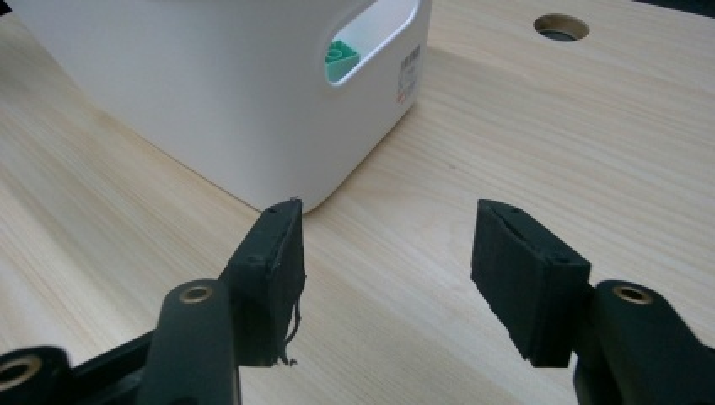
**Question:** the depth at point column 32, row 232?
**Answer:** 25 cm.

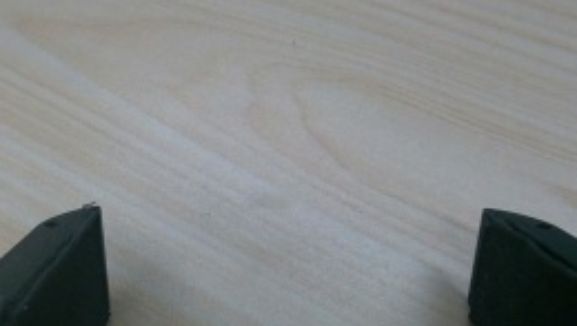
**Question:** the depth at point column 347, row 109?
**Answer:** 13 cm.

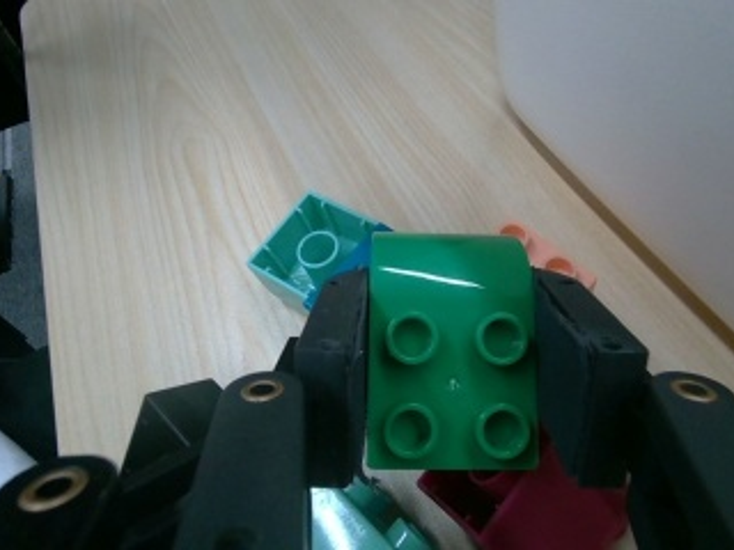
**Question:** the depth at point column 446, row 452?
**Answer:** 8 cm.

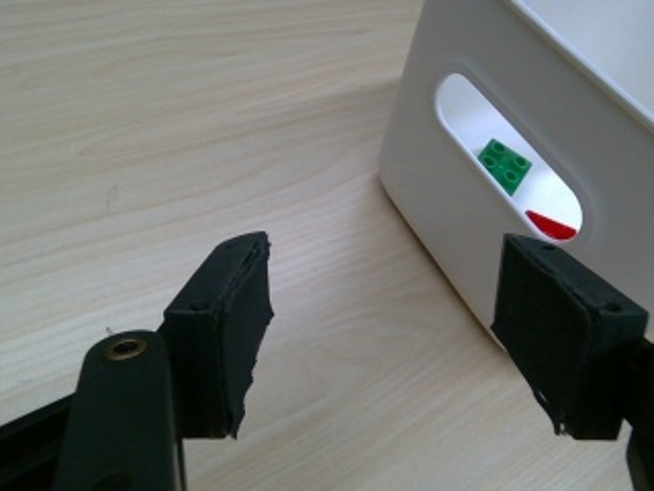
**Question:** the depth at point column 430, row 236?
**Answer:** 24 cm.

